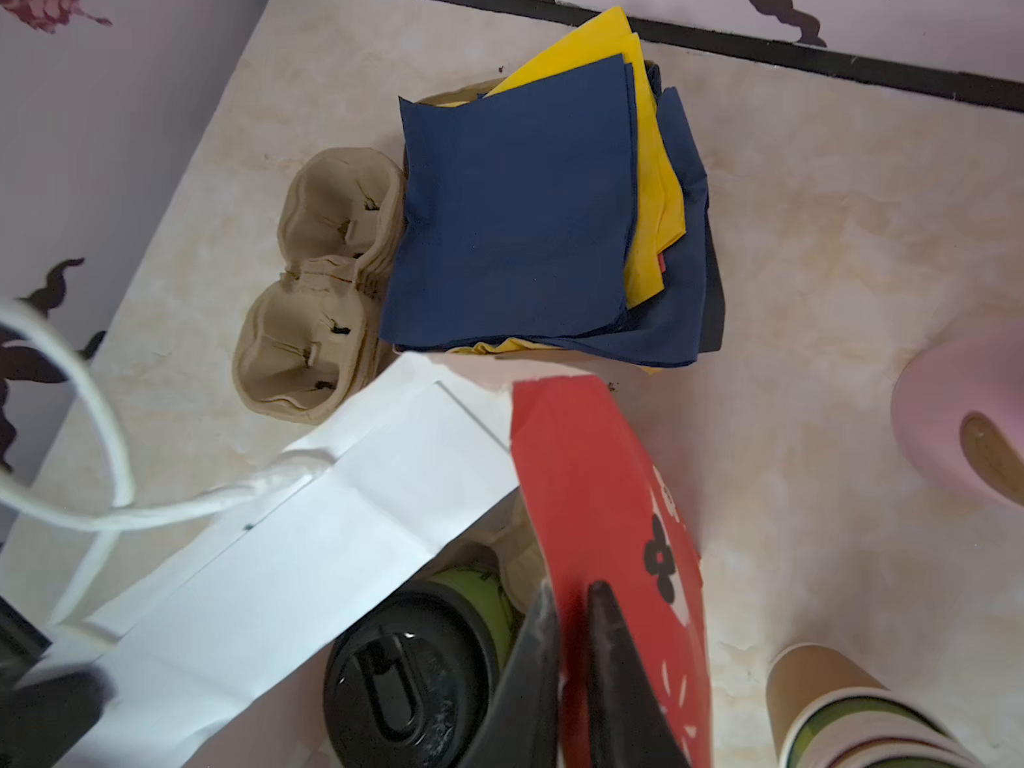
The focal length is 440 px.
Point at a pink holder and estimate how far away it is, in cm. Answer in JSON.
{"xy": [1008, 427], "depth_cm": 20.7}
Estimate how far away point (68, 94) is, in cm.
44.2
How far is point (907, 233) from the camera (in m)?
0.327
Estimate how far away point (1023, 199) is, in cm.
31.5
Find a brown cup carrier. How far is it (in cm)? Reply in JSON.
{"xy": [309, 354], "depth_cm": 37.9}
